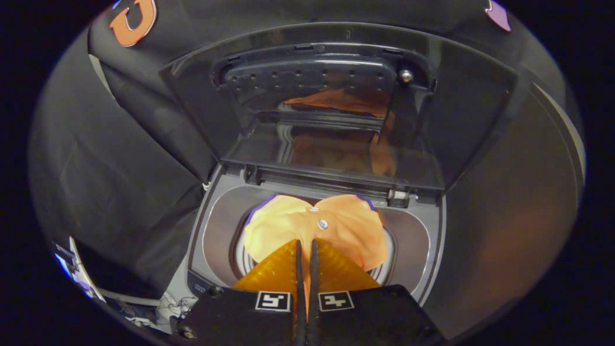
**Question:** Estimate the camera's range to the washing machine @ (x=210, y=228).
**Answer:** 0.261 m

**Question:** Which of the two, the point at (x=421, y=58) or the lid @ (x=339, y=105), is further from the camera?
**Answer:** the lid @ (x=339, y=105)

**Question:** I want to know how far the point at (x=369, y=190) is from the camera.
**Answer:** 0.245 m

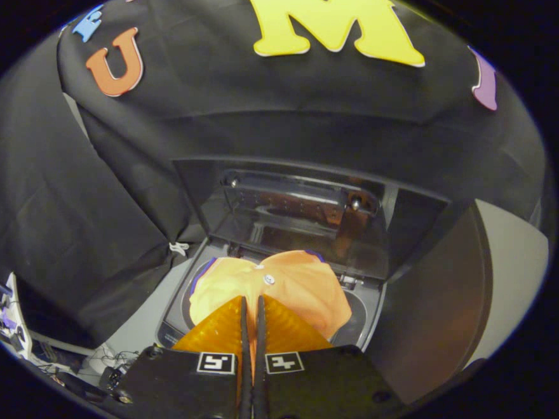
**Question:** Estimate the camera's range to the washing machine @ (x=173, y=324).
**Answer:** 0.281 m

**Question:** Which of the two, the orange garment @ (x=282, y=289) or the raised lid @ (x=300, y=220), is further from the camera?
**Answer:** the raised lid

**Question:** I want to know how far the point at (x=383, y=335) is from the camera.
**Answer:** 0.236 m

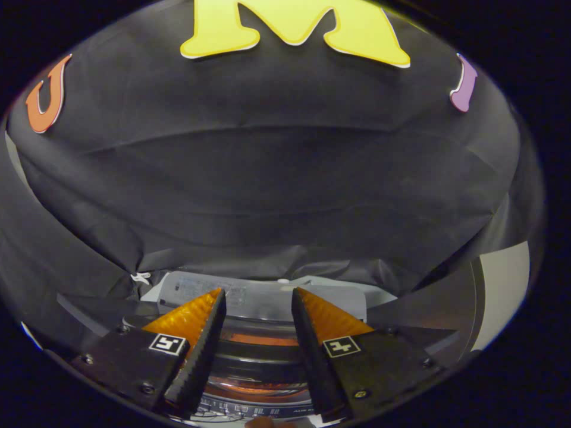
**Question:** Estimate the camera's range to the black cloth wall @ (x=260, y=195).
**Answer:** 0.506 m

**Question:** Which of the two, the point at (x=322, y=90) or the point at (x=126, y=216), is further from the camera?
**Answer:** the point at (x=126, y=216)

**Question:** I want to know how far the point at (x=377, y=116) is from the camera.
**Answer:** 0.299 m

